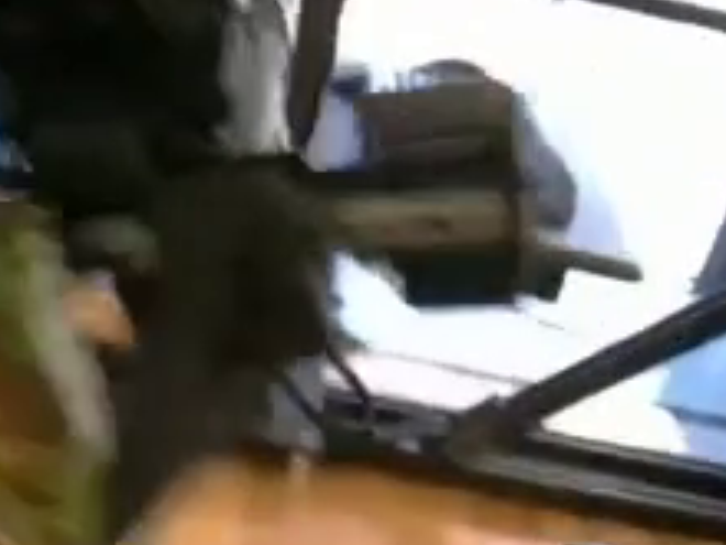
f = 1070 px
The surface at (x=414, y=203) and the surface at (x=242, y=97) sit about 4.5 centimeters from each other.
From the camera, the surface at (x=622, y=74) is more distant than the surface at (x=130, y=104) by 313.8 centimeters.
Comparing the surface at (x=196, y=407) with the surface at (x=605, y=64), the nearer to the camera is the surface at (x=196, y=407).
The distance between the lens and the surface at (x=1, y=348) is 22.1 centimeters.
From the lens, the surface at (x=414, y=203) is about 23.8 centimeters away.
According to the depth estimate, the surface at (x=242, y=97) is 24.3 centimeters from the camera.
